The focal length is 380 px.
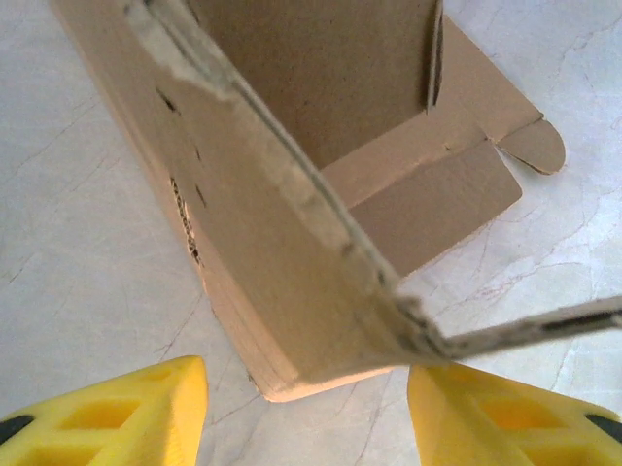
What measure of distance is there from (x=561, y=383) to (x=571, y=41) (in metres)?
0.292

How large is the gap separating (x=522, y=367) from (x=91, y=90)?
0.289 m

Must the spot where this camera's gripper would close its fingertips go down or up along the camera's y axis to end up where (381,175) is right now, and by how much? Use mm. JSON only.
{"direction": "up", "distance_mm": 71}

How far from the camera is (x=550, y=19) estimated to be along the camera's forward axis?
13.12 inches

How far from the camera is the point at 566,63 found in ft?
1.016

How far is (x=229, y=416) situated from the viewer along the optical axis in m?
0.166

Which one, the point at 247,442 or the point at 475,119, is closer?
the point at 247,442

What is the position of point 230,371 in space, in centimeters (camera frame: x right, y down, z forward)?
(-3.4, 6.3, 17.4)

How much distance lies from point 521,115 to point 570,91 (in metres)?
0.061

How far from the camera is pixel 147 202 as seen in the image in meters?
0.203

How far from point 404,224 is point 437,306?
0.049 meters

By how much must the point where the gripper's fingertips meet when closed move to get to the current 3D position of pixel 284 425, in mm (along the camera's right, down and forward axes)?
(-10, 49, 75)

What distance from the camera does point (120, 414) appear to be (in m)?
0.071

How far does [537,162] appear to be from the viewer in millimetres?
257

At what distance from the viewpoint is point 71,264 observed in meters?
0.183

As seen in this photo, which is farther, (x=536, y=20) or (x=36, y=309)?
(x=536, y=20)

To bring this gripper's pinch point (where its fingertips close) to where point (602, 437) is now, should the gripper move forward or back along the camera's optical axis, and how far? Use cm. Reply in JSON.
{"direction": "back", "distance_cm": 3.5}

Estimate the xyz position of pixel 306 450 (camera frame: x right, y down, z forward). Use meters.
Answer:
(0.000, 0.094, 0.165)

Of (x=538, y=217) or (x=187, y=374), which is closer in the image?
(x=187, y=374)

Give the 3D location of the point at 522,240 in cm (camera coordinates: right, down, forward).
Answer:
(13.1, 0.4, 22.9)

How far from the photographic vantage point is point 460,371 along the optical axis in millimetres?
81

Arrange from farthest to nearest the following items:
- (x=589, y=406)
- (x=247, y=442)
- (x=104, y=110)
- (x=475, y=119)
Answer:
1. (x=475, y=119)
2. (x=104, y=110)
3. (x=247, y=442)
4. (x=589, y=406)

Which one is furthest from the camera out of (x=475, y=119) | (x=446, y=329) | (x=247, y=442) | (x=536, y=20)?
(x=536, y=20)

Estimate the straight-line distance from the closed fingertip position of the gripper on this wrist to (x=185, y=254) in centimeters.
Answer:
12.1

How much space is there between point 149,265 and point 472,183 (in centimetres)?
19.7

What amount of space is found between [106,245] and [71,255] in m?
0.016

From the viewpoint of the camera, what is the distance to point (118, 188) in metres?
0.204
